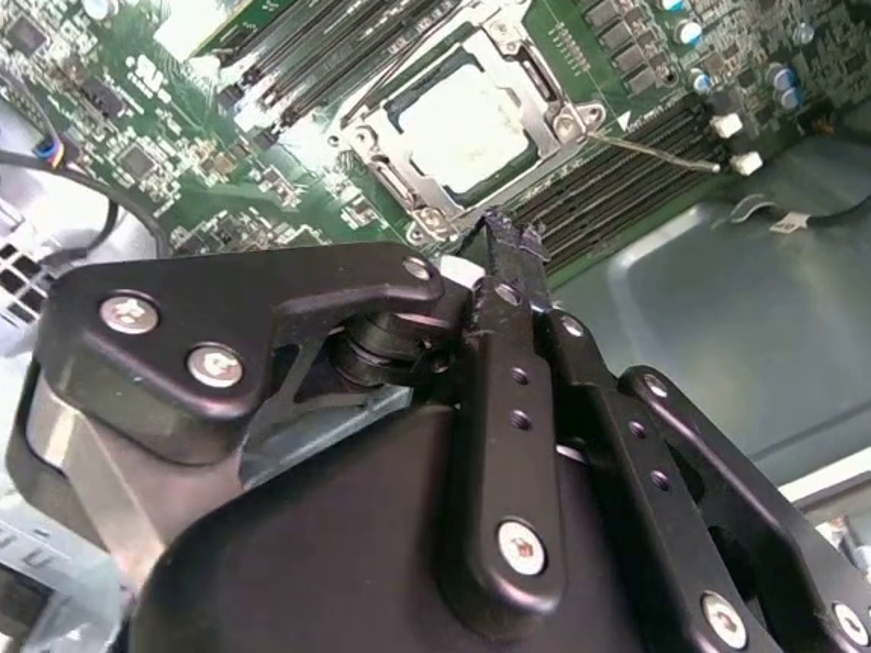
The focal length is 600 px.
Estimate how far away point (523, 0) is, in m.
0.225
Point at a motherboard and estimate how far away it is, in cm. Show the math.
Pixel: (299, 85)
Opposite edges: (44, 104), (855, 104)
Size in pixels = 855 − 44 = 811 px
Physical size ≈ 33.4 cm
Distance from the camera = focal length × physical size / size in pixels = 600 × 33.4 / 811 = 24.7 cm
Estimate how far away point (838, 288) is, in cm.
19.7
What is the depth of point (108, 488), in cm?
6.5
